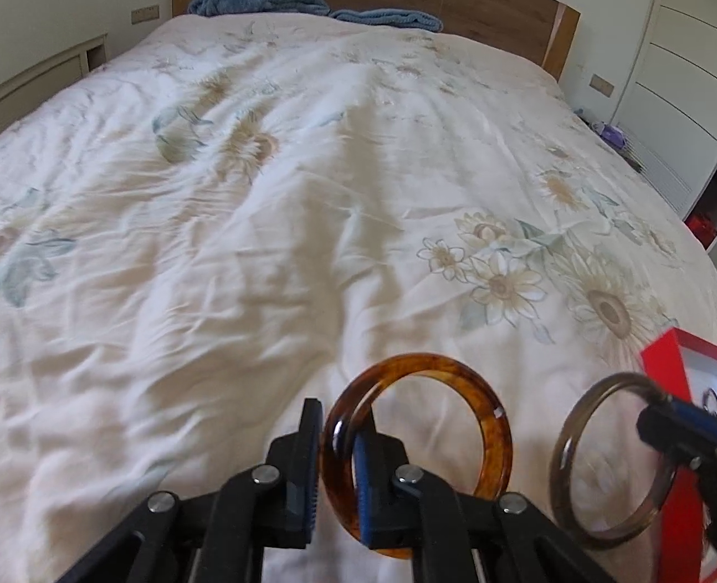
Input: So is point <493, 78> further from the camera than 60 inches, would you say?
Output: nope
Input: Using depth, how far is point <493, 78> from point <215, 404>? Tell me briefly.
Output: Measured in 3D, the distance from point <493, 78> to point <215, 404> is 43.6 inches.
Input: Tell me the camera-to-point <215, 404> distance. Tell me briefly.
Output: The distance from the camera to point <215, 404> is 5.3 inches.
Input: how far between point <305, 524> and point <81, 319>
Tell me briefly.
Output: The distance from point <305, 524> to point <81, 319> is 6.6 inches.
